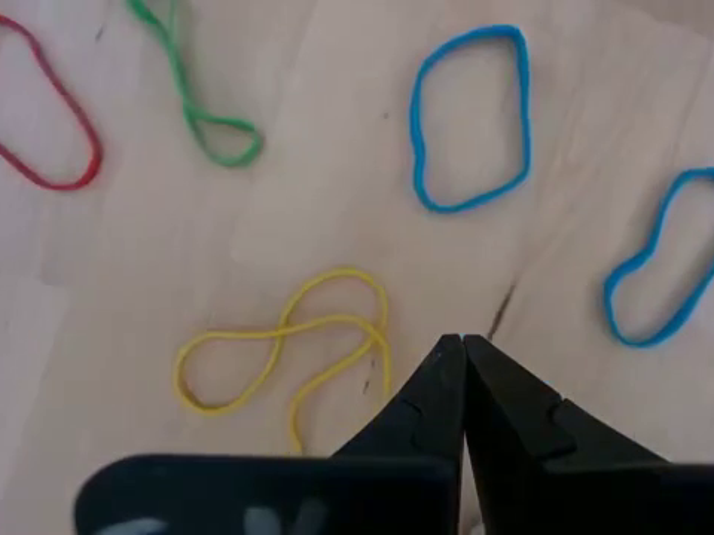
The range from the camera to the spot at (x=554, y=104) is 6.6 inches.
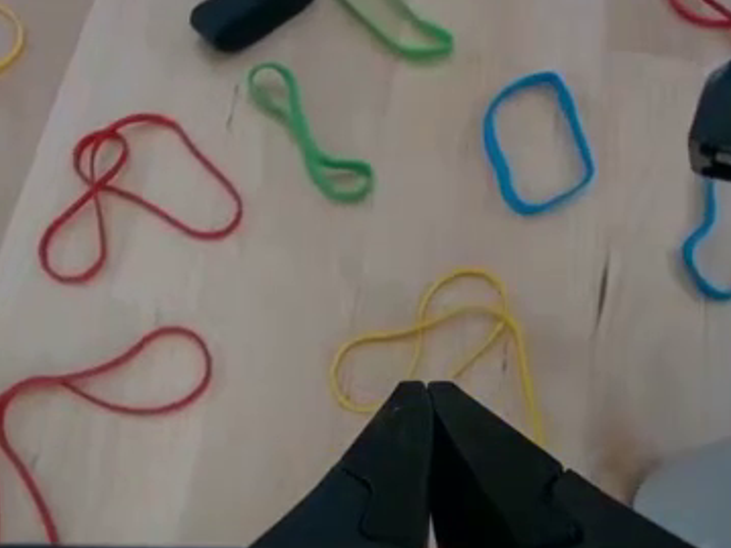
The range from the camera to the spot at (x=108, y=410) is 9.2 inches.
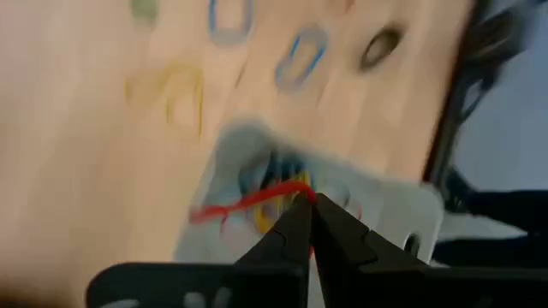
The range from the camera to the spot at (x=430, y=143) is 12.7 inches.
